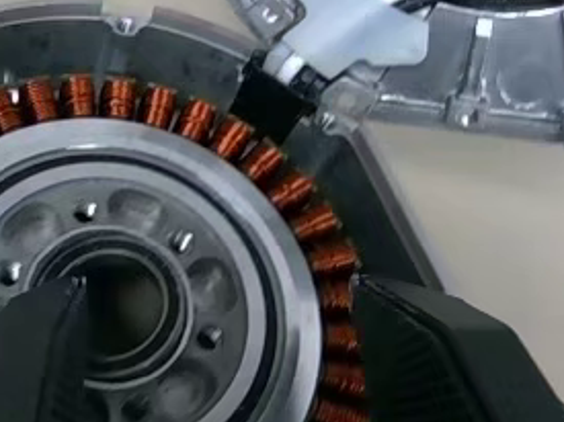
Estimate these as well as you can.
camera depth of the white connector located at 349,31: 12 centimetres
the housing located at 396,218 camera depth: 12 centimetres
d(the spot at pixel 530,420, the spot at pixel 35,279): 6 centimetres
